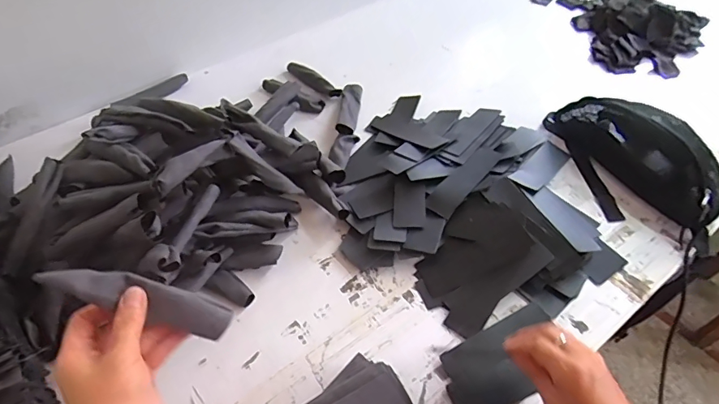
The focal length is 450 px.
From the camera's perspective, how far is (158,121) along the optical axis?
0.624 meters

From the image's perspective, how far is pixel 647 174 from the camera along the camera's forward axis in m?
0.684

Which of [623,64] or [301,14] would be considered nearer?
[623,64]

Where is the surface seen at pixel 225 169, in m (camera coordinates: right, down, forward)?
(-0.192, -0.046, 0.647)

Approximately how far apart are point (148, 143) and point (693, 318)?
159.5cm

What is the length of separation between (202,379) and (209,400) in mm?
27

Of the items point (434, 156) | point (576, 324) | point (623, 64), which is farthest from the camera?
point (623, 64)

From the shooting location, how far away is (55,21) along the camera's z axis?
2.908 feet

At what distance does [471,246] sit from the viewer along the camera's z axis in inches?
24.43

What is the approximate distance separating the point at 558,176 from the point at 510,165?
84mm

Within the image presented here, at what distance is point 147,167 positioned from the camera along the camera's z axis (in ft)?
1.865

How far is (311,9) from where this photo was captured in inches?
44.39

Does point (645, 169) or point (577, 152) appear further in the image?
point (577, 152)

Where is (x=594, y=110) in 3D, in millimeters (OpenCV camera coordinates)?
(386, -150, 742)

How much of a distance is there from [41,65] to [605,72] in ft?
3.699

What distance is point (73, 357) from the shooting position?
0.337 m

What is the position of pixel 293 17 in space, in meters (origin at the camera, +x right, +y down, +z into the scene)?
(-0.163, -0.456, 1.117)

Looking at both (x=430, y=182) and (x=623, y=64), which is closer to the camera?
(x=430, y=182)

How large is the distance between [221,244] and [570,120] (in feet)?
1.991

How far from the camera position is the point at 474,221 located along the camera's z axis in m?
0.633

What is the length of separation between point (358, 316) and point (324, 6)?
33.35 inches

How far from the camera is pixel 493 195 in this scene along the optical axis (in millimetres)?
654

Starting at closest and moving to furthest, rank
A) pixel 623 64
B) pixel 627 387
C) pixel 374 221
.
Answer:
pixel 374 221
pixel 623 64
pixel 627 387
